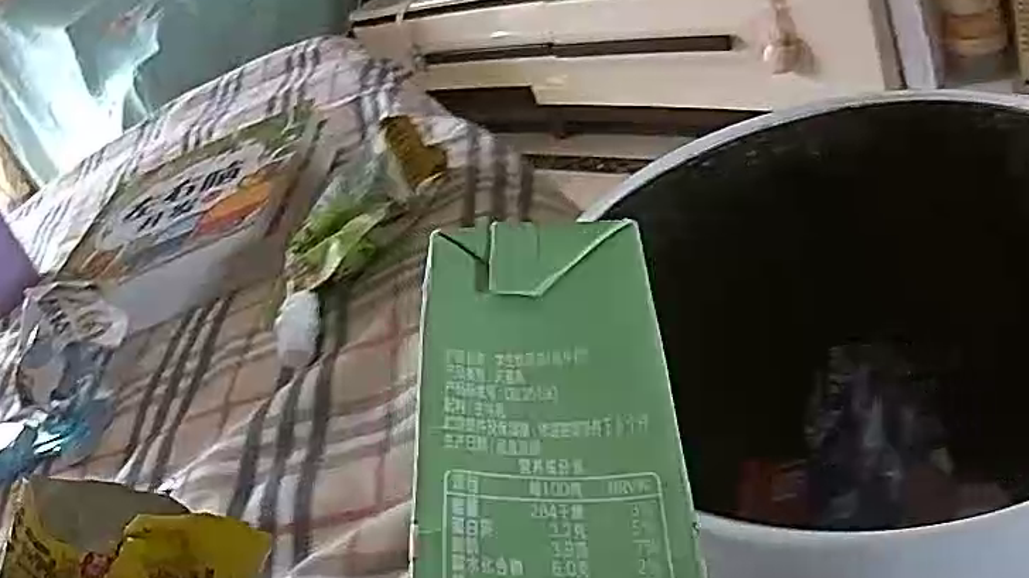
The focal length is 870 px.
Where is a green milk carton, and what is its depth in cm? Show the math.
Position in the image: (566, 495)
Endpoints: (413, 539), (690, 496)
Size in pixels = √((690 − 413)² + (539 − 496)²) = 280 px
Physical size ≈ 3.2 cm
Distance = focal length × physical size / size in pixels = 870 × 3.2 / 280 = 9.9 cm
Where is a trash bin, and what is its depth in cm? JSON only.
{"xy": [954, 551], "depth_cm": 14.9}
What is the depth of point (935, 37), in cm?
101.8
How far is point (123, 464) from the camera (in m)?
0.326
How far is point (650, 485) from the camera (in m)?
0.101
